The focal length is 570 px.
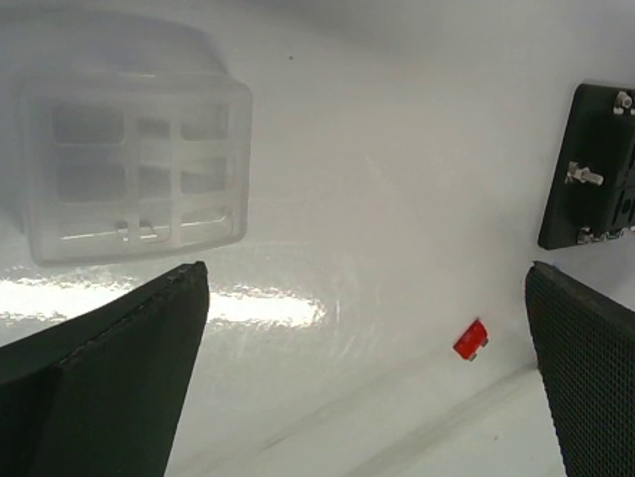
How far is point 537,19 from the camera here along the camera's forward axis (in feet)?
0.742

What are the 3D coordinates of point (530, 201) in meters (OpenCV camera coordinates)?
(0.105, -0.018, 0.269)

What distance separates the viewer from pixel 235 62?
0.569 feet

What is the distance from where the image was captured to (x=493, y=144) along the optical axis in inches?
9.52

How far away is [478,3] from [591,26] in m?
0.073

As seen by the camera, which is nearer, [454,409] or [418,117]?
[418,117]

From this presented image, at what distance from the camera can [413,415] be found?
0.288 meters

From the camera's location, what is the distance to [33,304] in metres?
0.174

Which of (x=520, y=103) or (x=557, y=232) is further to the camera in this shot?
(x=557, y=232)

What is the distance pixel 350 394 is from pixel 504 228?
107 mm

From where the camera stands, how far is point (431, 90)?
0.702ft

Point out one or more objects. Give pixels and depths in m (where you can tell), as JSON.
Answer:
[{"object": "black fuse box", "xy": [609, 167], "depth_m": 0.266}, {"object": "clear plastic cover", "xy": [136, 156]}]

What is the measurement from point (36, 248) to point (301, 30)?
0.103 m

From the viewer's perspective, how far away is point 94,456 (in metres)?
0.096

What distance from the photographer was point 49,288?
0.175 m

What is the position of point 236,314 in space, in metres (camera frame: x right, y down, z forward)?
(-0.029, 0.028, 0.211)

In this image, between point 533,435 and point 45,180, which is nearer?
point 45,180

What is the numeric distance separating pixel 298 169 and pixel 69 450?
0.418 ft
